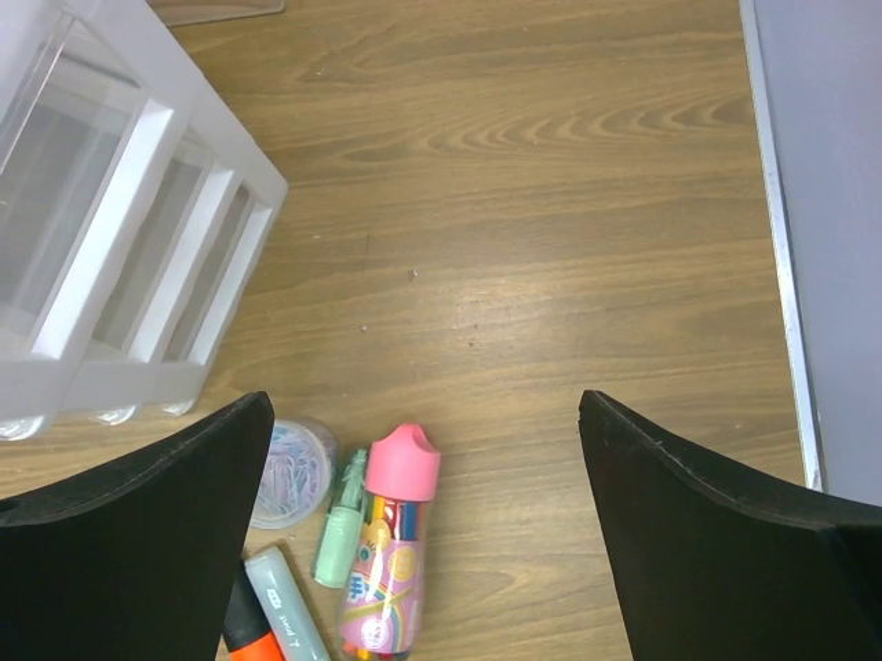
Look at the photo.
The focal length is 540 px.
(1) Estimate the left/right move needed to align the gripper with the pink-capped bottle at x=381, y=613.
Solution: left: 3cm
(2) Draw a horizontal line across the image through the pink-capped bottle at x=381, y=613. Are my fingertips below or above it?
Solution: above
